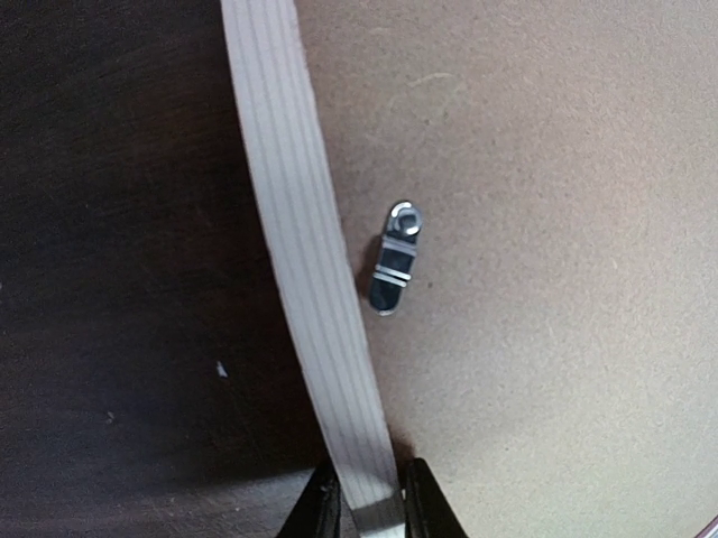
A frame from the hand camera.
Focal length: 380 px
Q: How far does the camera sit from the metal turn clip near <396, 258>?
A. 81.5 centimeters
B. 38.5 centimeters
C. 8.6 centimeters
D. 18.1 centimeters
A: C.
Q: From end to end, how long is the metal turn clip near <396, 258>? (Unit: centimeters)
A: 2.7 centimeters
